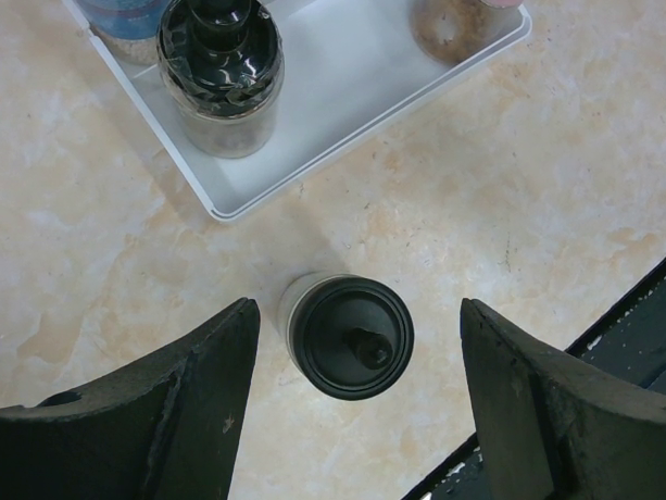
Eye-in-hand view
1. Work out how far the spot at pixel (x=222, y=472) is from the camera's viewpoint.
11cm.
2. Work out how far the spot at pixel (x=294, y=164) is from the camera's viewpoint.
34cm.
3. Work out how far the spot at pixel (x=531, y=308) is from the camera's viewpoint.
37cm.
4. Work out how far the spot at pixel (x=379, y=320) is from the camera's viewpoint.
24cm.
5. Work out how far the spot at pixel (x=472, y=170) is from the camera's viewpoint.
37cm.
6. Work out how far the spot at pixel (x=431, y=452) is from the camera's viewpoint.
35cm.
